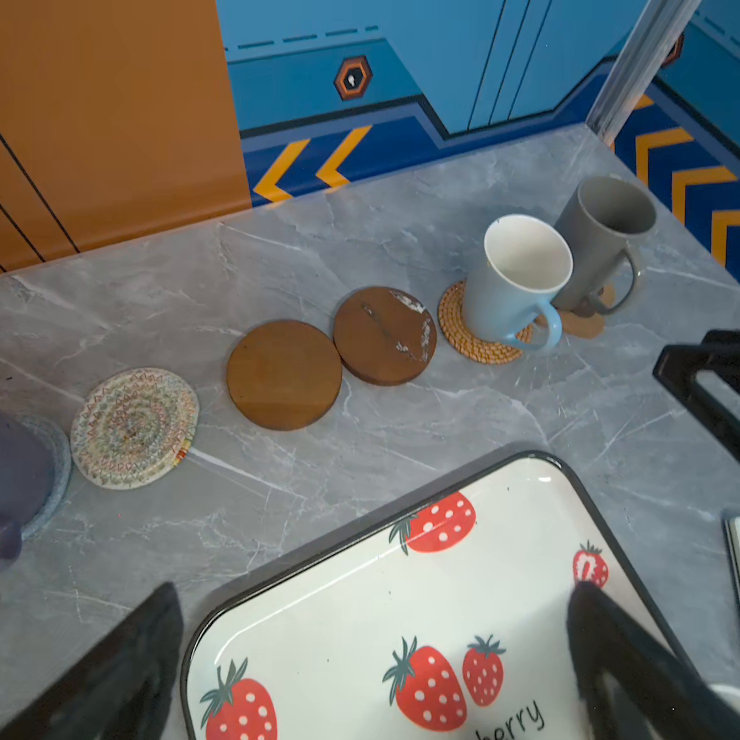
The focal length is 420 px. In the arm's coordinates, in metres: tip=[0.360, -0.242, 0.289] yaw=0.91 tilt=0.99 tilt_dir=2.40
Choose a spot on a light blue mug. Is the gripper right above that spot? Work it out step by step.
Light blue mug: at (513, 286)
Going straight down, the gripper lands at: (331, 623)
Gap right in the image ≈ 0.141 m
Gap up in the image ≈ 0.234 m
Image right, in the arm's axes = (cos(yaw), sin(yaw)) = (cos(0.91), sin(0.91)) = (0.614, 0.790)
Image up, in the arm's axes = (-sin(yaw), cos(yaw)) = (-0.790, 0.614)
Move = gap right · image right + gap up · image up = 0.141 · (0.614, 0.790) + 0.234 · (-0.790, 0.614) = (-0.098, 0.255) m
New position = tip + move = (0.360, -0.242) + (-0.098, 0.255) = (0.262, 0.013) m
Distance to move = √((-0.098)² + 0.255²) = 0.273 m
Lined up (within 0.02 m)? 0.273 ≥ 0.02, so no
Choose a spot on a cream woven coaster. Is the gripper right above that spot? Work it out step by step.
Cream woven coaster: at (134, 427)
Going straight down, the gripper lands at: (331, 623)
Gap right in the image ≈ -0.179 m
Gap up in the image ≈ 0.143 m
Image right, in the arm's axes = (cos(yaw), sin(yaw)) = (cos(0.91), sin(0.91)) = (0.614, 0.790)
Image up, in the arm's axes = (-sin(yaw), cos(yaw)) = (-0.790, 0.614)
Move = gap right · image right + gap up · image up = -0.179 · (0.614, 0.790) + 0.143 · (-0.790, 0.614) = (-0.223, -0.054) m
New position = tip + move = (0.360, -0.242) + (-0.223, -0.054) = (0.137, -0.296) m
Distance to move = √((-0.223)² + (-0.054)²) = 0.229 m
Lined up (within 0.02 m)? 0.229 ≥ 0.02, so no
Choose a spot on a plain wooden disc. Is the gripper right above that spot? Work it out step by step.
Plain wooden disc: at (283, 376)
Going straight down, the gripper lands at: (331, 623)
Gap right in the image ≈ -0.055 m
Gap up in the image ≈ 0.194 m
Image right, in the arm's axes = (cos(yaw), sin(yaw)) = (cos(0.91), sin(0.91)) = (0.614, 0.790)
Image up, in the arm's axes = (-sin(yaw), cos(yaw)) = (-0.790, 0.614)
Move = gap right · image right + gap up · image up = -0.055 · (0.614, 0.790) + 0.194 · (-0.790, 0.614) = (-0.187, 0.076) m
New position = tip + move = (0.360, -0.242) + (-0.187, 0.076) = (0.173, -0.166) m
Distance to move = √((-0.187)² + 0.076²) = 0.202 m
Lined up (within 0.02 m)? 0.202 ≥ 0.02, so no
